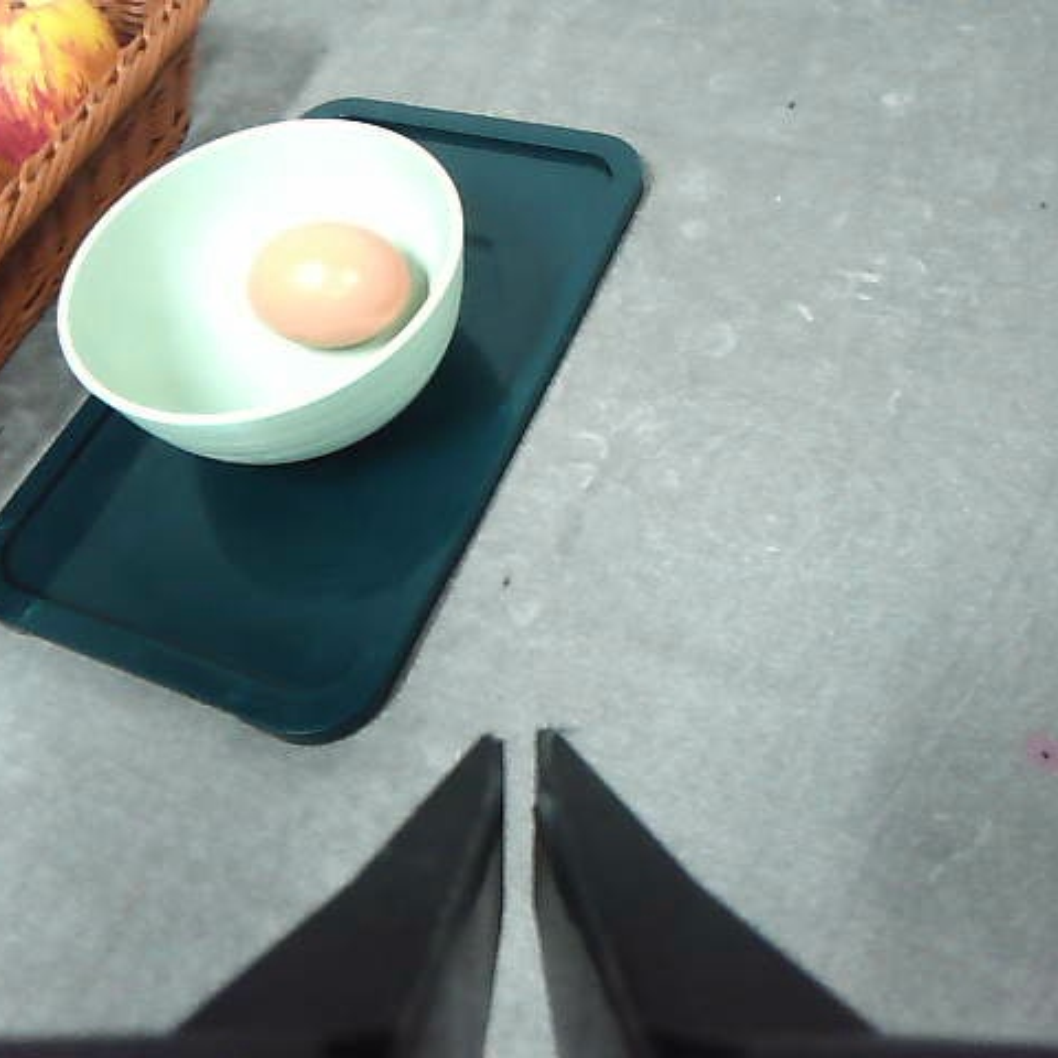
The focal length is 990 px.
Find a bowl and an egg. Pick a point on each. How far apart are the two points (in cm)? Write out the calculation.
Bowl: at (162, 336), depth ~ 34.8 cm
Egg: at (329, 285), depth ~ 33.6 cm
Gap in the image plane ~ 6.2 cm
Depth gap = 34.8 - 33.6 = 1.2 cm
Total distance = sqrt(gap in the image plane**2 + depth gap**2) = sqrt(6.2**2 + 1.2**2) = 6.3 cm
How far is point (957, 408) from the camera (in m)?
0.324
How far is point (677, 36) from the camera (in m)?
0.445
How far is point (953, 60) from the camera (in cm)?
40.8
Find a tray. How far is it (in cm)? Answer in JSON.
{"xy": [270, 594], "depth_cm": 32.4}
